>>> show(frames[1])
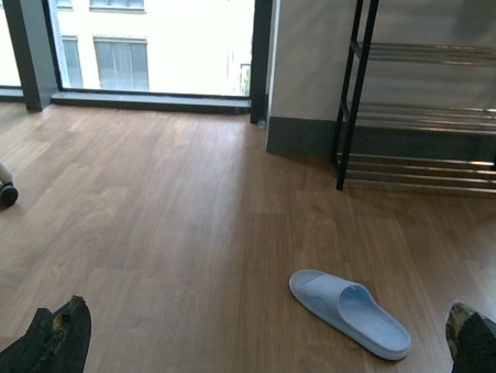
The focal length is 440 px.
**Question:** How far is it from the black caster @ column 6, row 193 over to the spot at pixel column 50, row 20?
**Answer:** 0.94 m

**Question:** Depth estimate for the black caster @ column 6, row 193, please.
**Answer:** 1.09 m

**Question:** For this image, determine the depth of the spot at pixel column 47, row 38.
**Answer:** 1.74 m

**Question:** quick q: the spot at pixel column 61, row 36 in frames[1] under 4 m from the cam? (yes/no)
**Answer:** yes

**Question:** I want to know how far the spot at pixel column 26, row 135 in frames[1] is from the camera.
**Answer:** 1.51 m

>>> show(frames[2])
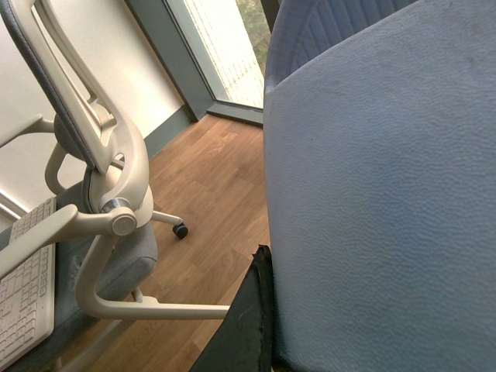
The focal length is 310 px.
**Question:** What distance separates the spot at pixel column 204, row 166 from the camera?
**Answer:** 1.41 m

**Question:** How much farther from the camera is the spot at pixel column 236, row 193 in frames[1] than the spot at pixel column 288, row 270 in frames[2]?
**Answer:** 1.10 m

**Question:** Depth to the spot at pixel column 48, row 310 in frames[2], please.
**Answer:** 0.52 m

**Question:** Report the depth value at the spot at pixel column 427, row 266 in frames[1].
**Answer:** 0.92 m

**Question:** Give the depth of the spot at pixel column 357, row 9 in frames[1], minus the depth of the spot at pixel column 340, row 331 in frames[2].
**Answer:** 1.13 m

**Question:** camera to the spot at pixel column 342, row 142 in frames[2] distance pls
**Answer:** 0.07 m

